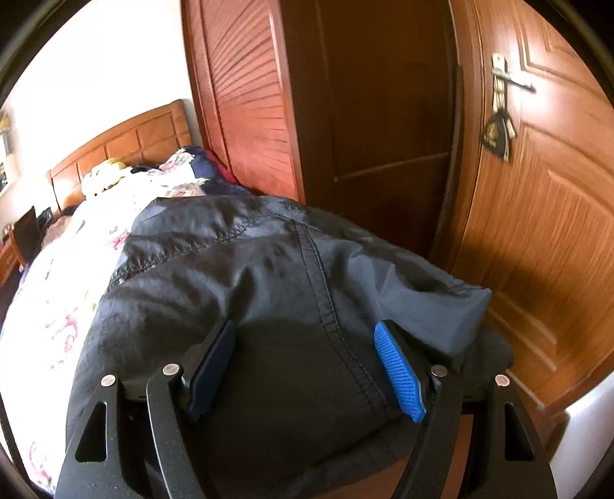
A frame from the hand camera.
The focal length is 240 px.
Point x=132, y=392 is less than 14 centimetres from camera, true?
Yes
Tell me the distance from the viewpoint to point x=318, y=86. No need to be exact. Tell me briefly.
From where the picture was taken, point x=318, y=86 is about 30 centimetres away.
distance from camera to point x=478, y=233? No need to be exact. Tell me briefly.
The distance from the camera to point x=478, y=233 is 62 centimetres.
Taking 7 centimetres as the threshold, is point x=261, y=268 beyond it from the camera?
Yes
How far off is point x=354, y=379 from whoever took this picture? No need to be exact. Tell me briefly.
Seen from the camera, point x=354, y=379 lies at a depth of 10 centimetres.
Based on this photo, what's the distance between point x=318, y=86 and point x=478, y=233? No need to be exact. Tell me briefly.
The real-world distance between point x=318, y=86 and point x=478, y=233 is approximately 61 centimetres.
